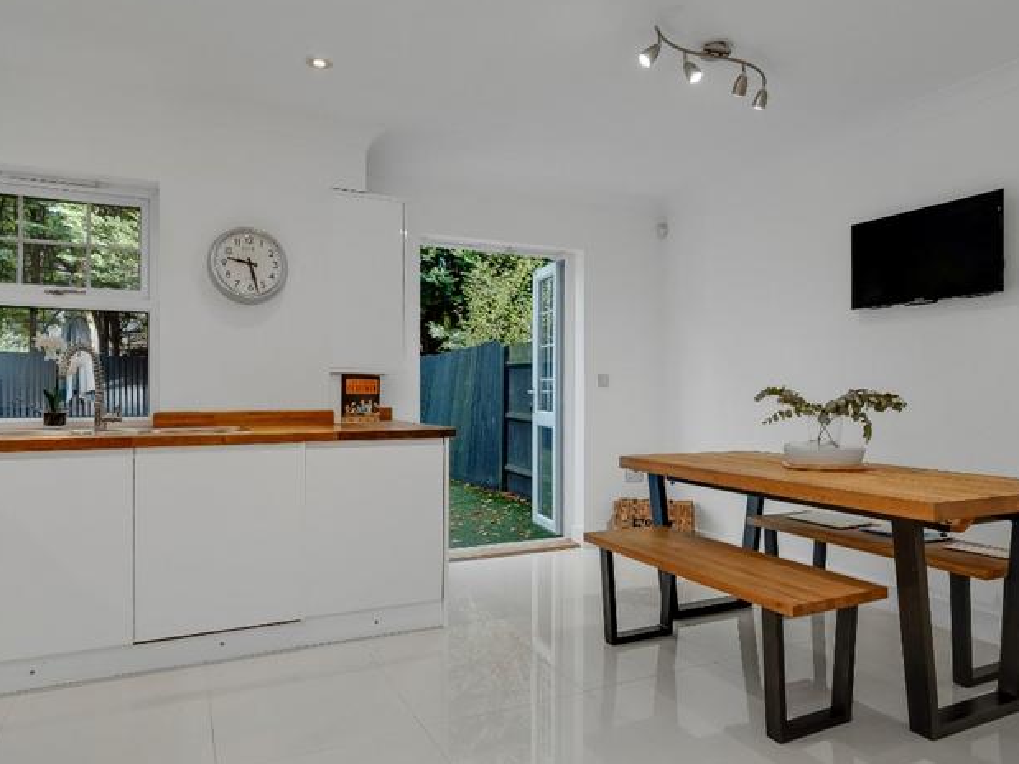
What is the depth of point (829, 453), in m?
2.79
